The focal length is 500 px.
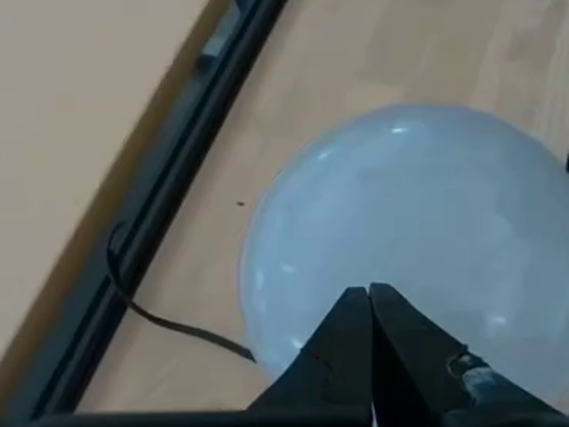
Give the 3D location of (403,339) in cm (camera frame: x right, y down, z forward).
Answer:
(1.9, 2.0, 7.7)

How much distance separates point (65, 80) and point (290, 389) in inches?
18.85

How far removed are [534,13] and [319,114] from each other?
177 millimetres

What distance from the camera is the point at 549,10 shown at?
0.357 metres

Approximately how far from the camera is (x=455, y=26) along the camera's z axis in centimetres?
37.6

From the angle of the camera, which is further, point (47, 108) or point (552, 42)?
point (47, 108)

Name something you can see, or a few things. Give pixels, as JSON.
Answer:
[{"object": "black cord", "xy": [196, 332]}]

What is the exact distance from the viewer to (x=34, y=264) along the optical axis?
39.8 cm

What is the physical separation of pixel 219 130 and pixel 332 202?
26.6 centimetres

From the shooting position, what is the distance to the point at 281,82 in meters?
0.404

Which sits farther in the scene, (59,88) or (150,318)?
(59,88)

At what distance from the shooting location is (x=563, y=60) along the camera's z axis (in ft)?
1.104

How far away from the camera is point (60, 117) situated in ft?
1.494

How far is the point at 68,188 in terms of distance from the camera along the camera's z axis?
0.420 m

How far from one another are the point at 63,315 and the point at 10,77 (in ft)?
0.862

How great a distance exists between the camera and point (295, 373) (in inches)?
2.63

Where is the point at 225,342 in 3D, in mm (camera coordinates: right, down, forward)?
(-37, 84, 324)

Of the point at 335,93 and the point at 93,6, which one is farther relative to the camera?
the point at 93,6
